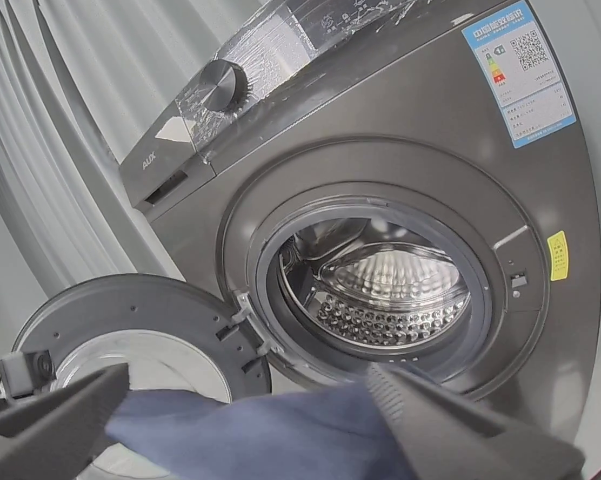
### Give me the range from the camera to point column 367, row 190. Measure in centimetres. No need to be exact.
Its depth is about 30 cm.

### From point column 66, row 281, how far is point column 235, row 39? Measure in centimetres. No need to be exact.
approx 245 cm

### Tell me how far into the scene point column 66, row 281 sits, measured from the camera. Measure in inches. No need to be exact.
Somewhere near 71 in.

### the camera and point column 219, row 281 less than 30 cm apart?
No.

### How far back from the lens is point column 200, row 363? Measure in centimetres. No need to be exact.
Somewhere near 41 cm.

